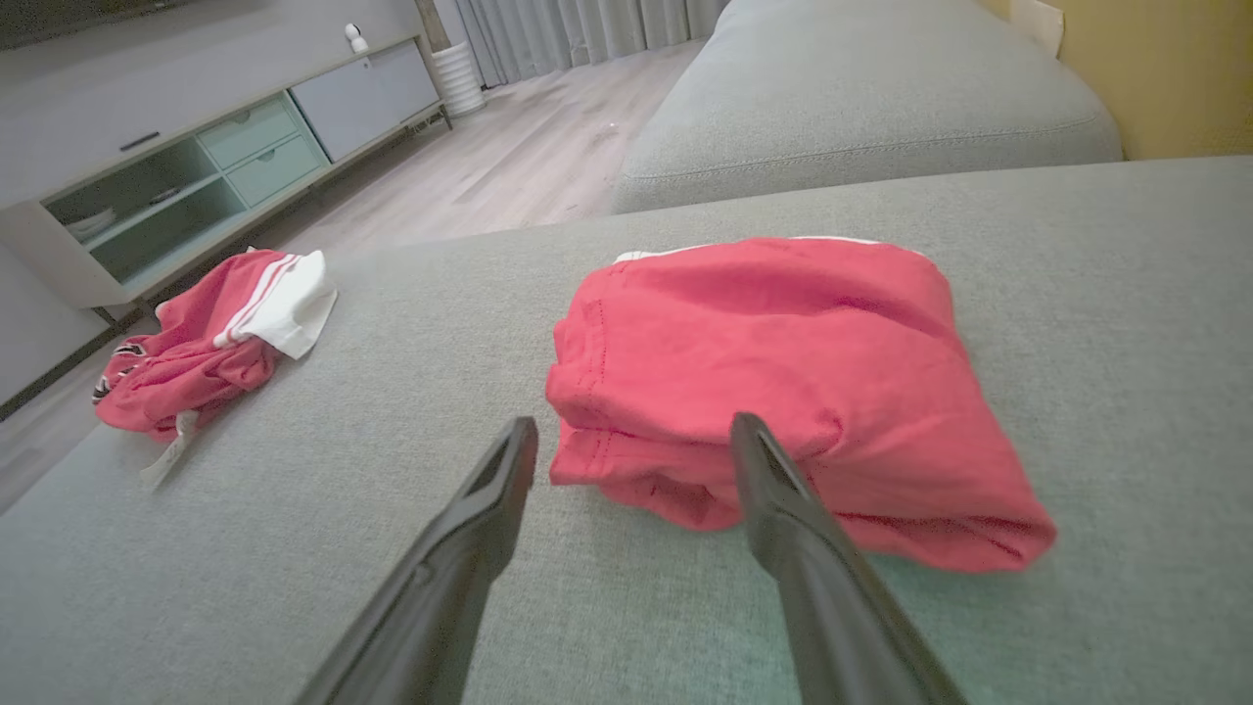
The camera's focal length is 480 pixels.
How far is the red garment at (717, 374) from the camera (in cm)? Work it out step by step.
Real span ≈ 16.0 cm
Opposite edges: (557, 349), (994, 419)
Span in pixels = √((994 − 557)² + (419 − 349)²) = 443 px
Depth = focal length × real span / span in pixels = 480 × 16.0 / 443 = 17.3 cm
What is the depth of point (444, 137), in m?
2.786
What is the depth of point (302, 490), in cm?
25.9
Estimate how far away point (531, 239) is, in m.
0.432
